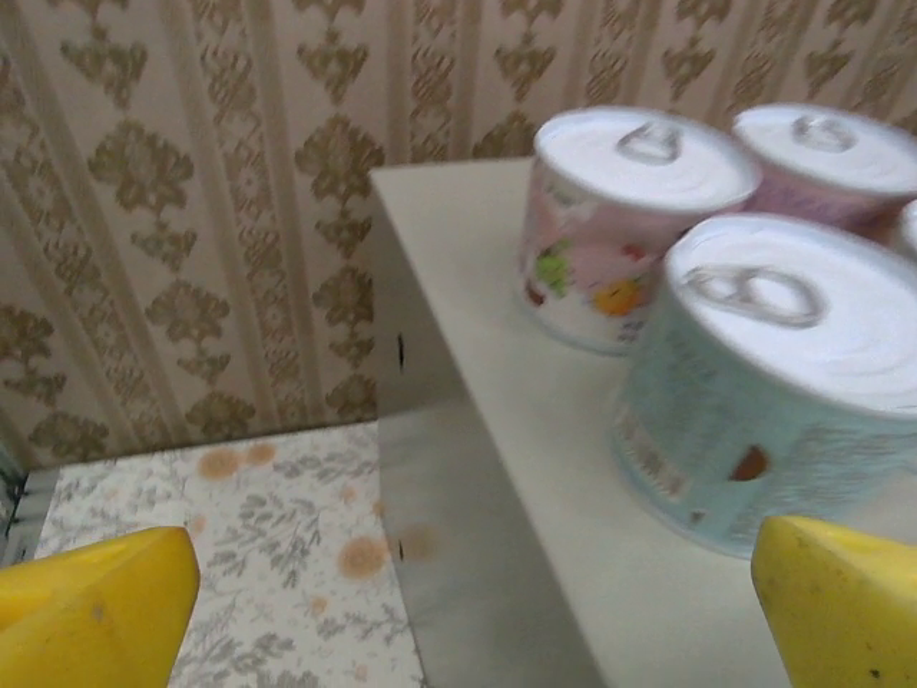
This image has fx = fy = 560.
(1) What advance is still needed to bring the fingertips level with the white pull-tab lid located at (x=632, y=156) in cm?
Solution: 13.1cm
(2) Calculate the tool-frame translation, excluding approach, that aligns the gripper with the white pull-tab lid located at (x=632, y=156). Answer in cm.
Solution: right: 5.6cm / up: 4.7cm
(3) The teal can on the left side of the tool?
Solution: no
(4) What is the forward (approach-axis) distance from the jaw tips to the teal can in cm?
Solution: 3.7cm
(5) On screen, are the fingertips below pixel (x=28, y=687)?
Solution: no
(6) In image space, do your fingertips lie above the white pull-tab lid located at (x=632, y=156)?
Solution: no
